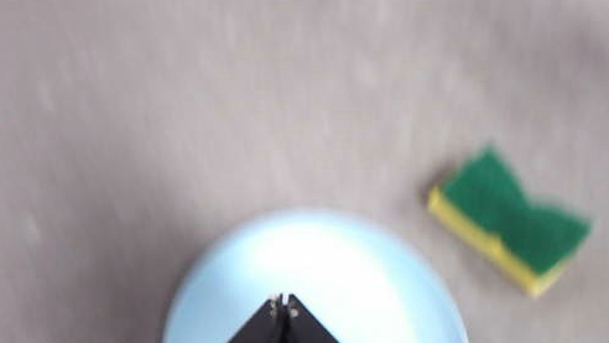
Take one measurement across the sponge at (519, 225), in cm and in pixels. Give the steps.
True span ≈ 10.1 cm
Edge pixels: (456, 173), (566, 263)
Apparent span = √((566 - 456)² + (263 - 173)²) = 142 px
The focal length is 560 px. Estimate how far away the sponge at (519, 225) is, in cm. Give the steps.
Depth = focal length · true span / apparent span = 560 · 10.1 / 142 = 39.8 cm
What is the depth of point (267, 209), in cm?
46.0
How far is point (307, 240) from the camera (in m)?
0.429
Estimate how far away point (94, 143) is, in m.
0.484
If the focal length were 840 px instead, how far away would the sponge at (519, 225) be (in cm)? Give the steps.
Depth = focal length · true span / apparent span = 840 · 10.1 / 142 = 59.7 cm
